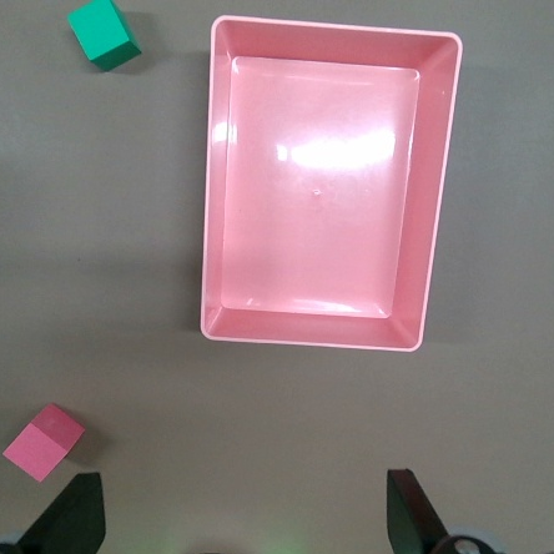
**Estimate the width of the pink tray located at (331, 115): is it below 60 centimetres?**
yes

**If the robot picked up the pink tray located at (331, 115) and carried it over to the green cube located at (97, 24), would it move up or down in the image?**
up

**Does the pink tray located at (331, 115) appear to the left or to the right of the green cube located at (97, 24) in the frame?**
right

